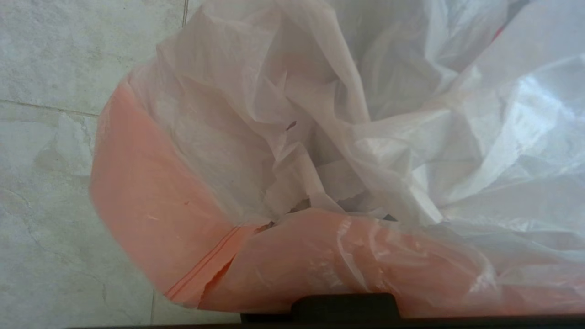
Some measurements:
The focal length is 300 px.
distance from the spot at pixel column 64, row 252 to the spot at pixel column 28, row 300 in inches? Around 3.9 in, point to point.
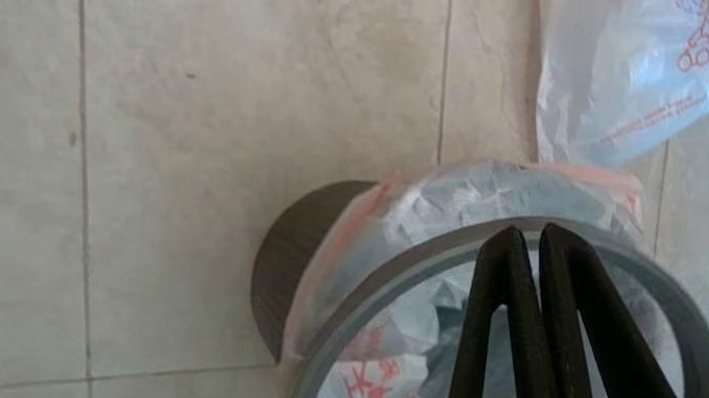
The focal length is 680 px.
distance from the spot at pixel column 2, row 365 to the spot at pixel column 98, row 320 in inches? Around 2.9 in, point to point.
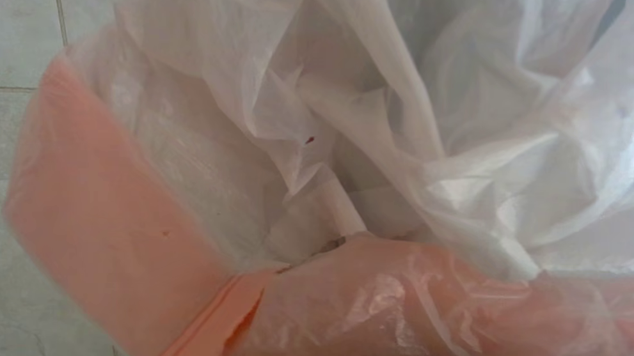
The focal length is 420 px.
distance from the spot at pixel column 19, row 314 to the spot at pixel column 77, row 34 in inches? Around 10.9 in, point to point.
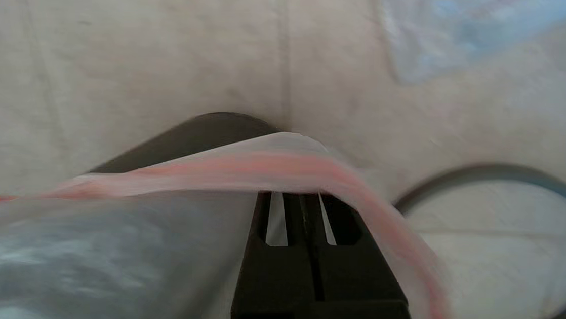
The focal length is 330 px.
distance from the spot at pixel column 56, row 179 to the spot at pixel column 554, row 235 in inches? Around 24.2 in, point to point.
